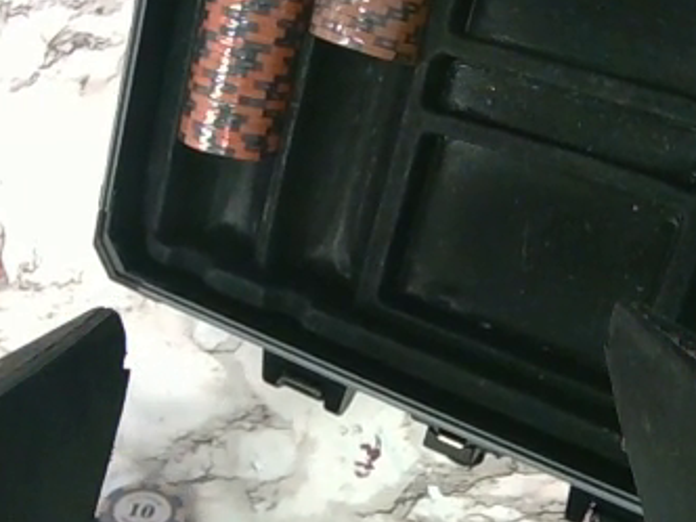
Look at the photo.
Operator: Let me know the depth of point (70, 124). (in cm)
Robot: About 41cm.
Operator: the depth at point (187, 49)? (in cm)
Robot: Looks like 31cm.
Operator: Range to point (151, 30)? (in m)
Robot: Close to 0.31m.
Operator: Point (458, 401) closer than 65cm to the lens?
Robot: Yes.
